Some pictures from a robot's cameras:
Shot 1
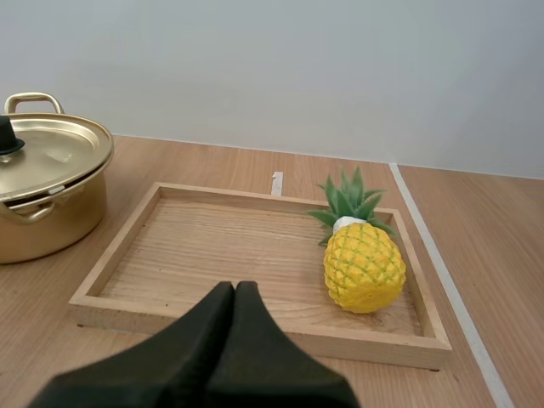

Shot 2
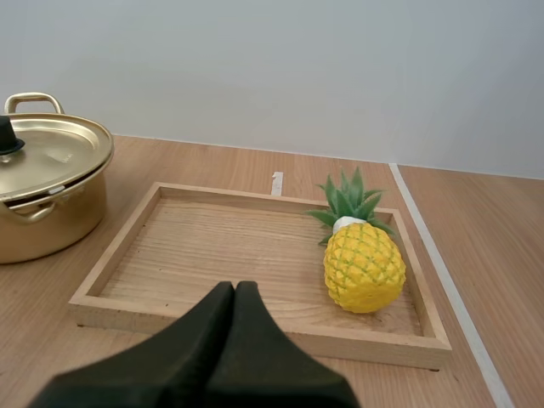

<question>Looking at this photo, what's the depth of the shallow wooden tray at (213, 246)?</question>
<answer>Around 0.299 m</answer>
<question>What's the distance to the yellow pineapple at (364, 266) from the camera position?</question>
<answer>Around 0.221 m</answer>
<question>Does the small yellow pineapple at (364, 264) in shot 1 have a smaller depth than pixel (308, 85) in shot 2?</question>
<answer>Yes</answer>
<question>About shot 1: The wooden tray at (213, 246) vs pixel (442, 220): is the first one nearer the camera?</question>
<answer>Yes</answer>
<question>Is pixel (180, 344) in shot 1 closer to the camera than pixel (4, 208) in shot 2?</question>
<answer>Yes</answer>
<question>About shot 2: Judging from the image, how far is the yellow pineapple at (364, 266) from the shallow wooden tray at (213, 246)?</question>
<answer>Around 0.140 m</answer>
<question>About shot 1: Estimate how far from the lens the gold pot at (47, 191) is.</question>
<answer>Around 0.239 m</answer>
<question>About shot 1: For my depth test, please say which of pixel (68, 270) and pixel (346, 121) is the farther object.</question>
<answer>Pixel (346, 121)</answer>
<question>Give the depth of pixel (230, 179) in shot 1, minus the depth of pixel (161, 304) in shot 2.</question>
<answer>0.166 m</answer>
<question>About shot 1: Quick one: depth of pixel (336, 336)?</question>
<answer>Around 0.219 m</answer>
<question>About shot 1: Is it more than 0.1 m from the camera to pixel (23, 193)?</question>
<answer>Yes</answer>
